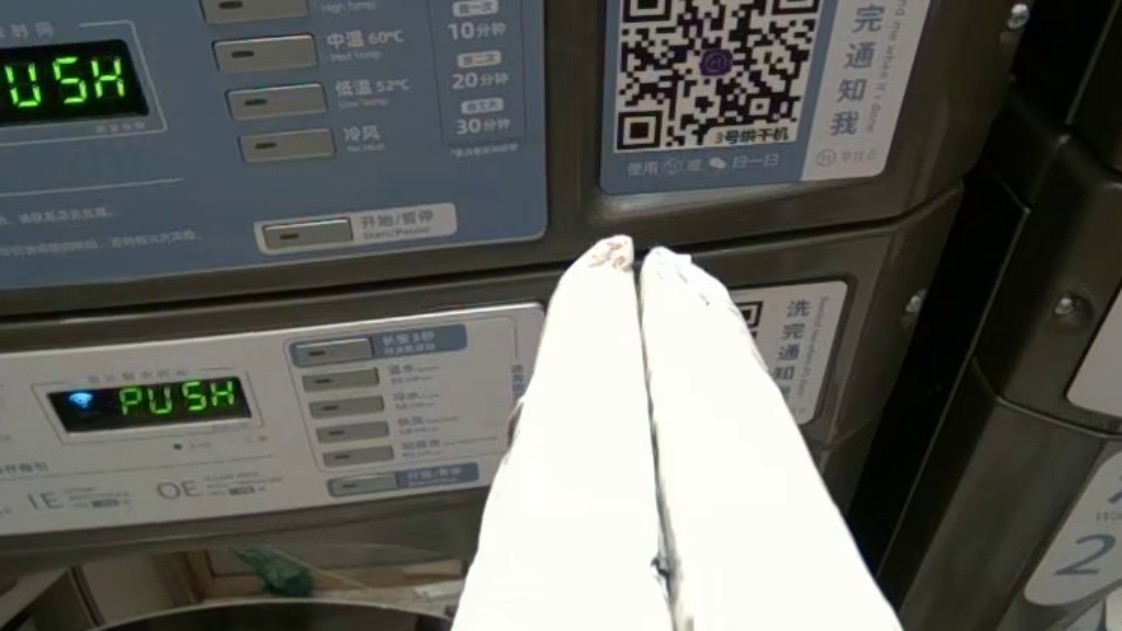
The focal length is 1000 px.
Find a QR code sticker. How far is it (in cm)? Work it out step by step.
Pixel: (715, 21)
Edges: (618, 62), (813, 55)
Size in pixels = sqrt((813 - 618)^2 + (62 - 55)^2) = 195 px
Actual size ≈ 6.3 cm
Depth = focal length * actual size / size in pixels = 1000 * 6.3 / 195 = 32.3 cm
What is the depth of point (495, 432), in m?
0.419
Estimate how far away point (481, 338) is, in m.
0.379
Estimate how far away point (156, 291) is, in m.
0.341
